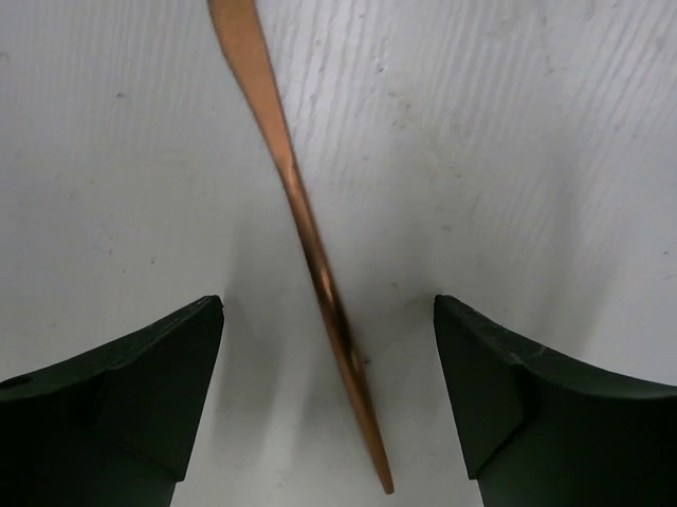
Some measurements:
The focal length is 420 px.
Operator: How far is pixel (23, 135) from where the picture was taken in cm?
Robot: 14.8 centimeters
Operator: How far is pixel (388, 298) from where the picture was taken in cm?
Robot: 15.0 centimeters
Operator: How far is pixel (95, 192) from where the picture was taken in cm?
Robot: 15.1 centimeters
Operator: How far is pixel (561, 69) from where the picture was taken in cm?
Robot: 12.4 centimeters
